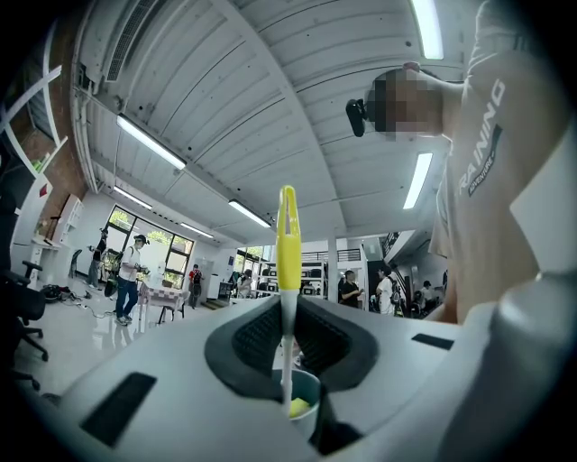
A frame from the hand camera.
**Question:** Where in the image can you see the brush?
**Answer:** (287, 263)

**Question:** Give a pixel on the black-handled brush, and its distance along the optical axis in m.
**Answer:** I can't tell, because I don't see any black-handled brush.

